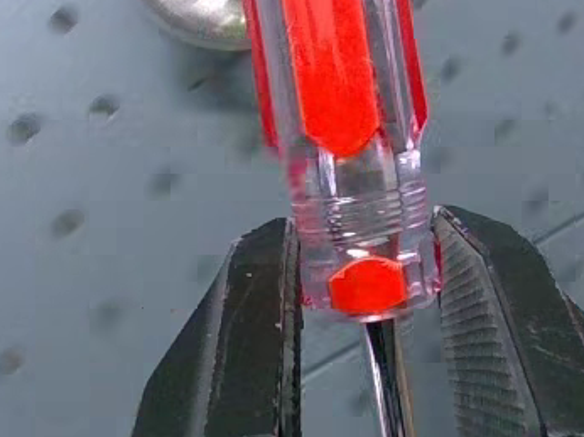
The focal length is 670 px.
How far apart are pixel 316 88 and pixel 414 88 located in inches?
0.58

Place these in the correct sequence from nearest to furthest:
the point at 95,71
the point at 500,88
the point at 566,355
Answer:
the point at 566,355 < the point at 95,71 < the point at 500,88

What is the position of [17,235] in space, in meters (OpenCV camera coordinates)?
(-0.070, 0.004, 0.170)

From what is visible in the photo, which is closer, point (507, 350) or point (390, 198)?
point (507, 350)

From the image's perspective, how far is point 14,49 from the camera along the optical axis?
0.563 ft

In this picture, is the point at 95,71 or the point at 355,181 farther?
the point at 95,71

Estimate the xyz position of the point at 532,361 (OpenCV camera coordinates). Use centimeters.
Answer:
(2.4, 1.4, 6.6)

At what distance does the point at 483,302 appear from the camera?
0.256ft

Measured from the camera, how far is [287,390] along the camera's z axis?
0.067 m

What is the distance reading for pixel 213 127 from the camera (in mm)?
184

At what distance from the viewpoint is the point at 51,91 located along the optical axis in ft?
0.568

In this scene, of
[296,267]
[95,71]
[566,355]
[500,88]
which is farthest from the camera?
[500,88]

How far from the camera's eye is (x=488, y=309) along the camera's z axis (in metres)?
0.075

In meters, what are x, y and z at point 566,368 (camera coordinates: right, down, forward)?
(0.027, 0.015, 0.066)

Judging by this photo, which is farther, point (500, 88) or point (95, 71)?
point (500, 88)

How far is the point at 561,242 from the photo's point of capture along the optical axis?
216 millimetres

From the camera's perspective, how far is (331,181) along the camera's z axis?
0.095 m

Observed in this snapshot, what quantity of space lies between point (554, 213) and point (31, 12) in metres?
0.169

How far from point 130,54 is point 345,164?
0.346 ft

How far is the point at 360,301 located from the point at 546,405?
37 millimetres

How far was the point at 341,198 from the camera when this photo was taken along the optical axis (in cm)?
9.5
